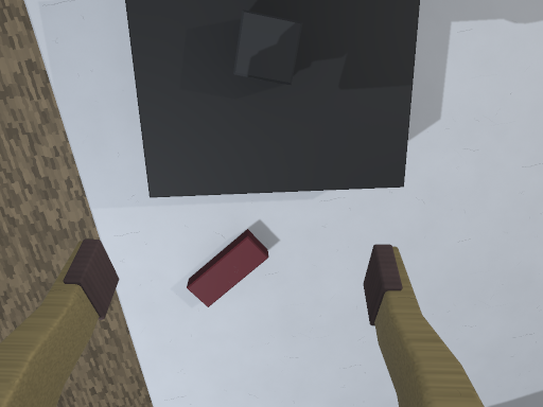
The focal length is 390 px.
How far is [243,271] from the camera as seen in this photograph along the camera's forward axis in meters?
0.324

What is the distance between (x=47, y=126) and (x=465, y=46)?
1120 millimetres

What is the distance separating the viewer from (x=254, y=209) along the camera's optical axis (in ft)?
1.075

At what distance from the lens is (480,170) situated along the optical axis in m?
0.332

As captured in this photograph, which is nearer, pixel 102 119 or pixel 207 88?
pixel 207 88

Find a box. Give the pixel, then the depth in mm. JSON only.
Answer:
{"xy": [266, 121], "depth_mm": 240}

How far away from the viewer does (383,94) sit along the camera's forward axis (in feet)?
0.787

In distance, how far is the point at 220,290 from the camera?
1.077 ft

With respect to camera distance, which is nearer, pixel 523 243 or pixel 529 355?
pixel 523 243

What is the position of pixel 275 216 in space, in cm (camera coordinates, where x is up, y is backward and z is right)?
(-1.1, -33.1, 0.3)

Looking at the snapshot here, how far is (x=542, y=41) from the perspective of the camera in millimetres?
303

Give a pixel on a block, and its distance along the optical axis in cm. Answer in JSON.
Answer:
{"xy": [227, 268], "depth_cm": 32.2}

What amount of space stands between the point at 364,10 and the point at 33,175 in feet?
3.865

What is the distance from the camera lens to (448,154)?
1.068 ft

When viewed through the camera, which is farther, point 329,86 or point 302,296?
point 302,296

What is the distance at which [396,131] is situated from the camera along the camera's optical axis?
0.813 feet

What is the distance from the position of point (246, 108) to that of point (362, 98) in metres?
0.072

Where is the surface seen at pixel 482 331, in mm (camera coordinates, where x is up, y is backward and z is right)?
(-127, -384, 209)

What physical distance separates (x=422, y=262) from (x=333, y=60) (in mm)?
213
